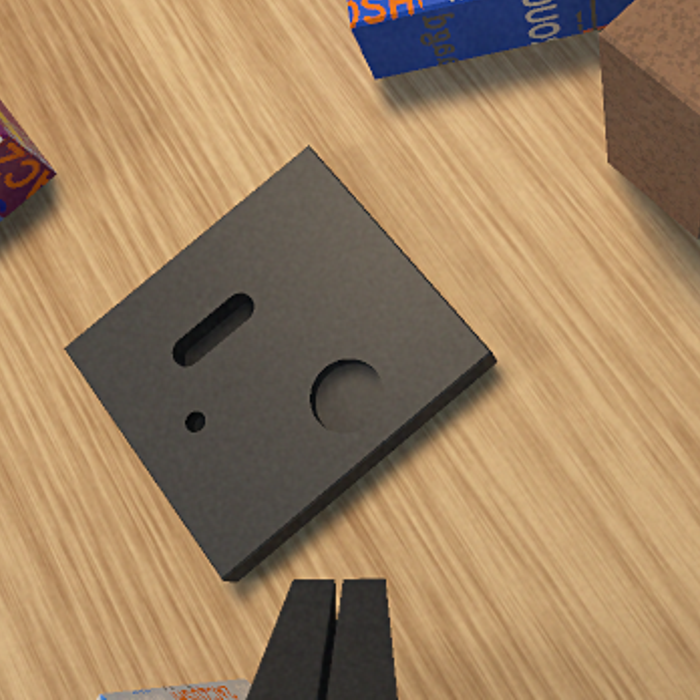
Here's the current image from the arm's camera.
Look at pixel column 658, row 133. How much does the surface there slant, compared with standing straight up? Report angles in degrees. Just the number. 0
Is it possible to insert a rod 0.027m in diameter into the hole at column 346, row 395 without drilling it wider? No.
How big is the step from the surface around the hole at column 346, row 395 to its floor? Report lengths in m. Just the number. 0.004
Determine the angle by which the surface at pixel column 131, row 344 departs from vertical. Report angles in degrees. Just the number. 90
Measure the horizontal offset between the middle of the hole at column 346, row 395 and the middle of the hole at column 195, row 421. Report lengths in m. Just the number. 0.034
